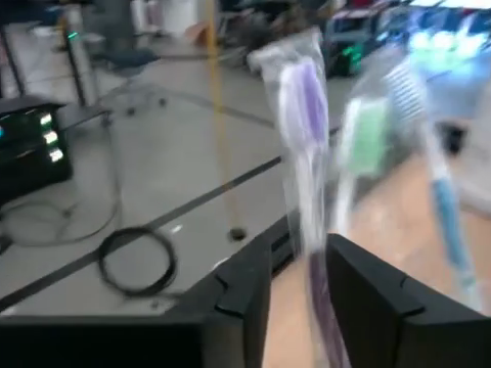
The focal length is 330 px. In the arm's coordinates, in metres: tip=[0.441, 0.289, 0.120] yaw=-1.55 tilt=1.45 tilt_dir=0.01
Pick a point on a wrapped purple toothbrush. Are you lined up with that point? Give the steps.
Wrapped purple toothbrush: at (306, 112)
Spot straight below the gripper: (296, 245)
Gap right in the image ≈ 0.003 m
Gap up in the image ≈ 0.018 m
Image right, in the arm's axes = (cos(yaw), sin(yaw)) = (cos(-1.55), sin(-1.55)) = (0.021, -1.000)
Image up, in the arm's axes = (-sin(yaw), cos(yaw)) = (1.000, 0.021)
Move = gap right × image right + gap up × image up = 0.003 × (0.021, -1.000) + 0.018 × (1.000, 0.021) = (0.018, -0.003) m
Target = tip + move = (0.441, 0.289) + (0.018, -0.003) = (0.459, 0.286) m
Distance to move = √(0.018² + (-0.003)²) = 0.018 m
Lined up (within 0.02 m)? 0.018 < 0.02, so yes
